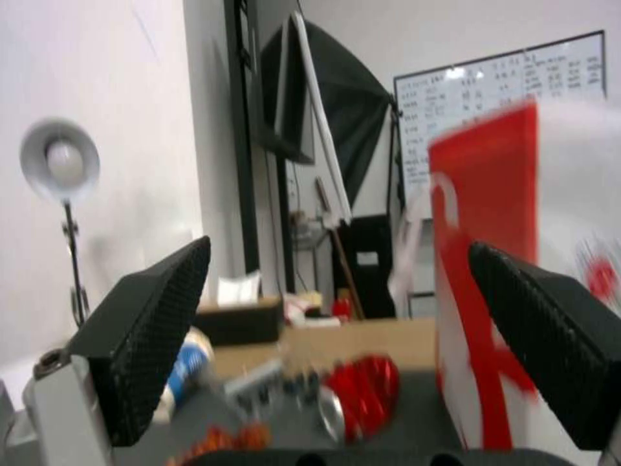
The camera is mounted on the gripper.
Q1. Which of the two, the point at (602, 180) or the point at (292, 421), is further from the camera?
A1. The point at (292, 421).

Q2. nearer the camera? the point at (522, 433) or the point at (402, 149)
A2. The point at (522, 433).

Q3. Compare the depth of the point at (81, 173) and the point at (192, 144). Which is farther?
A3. The point at (192, 144).

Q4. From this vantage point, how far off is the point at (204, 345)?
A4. 59.0 cm.

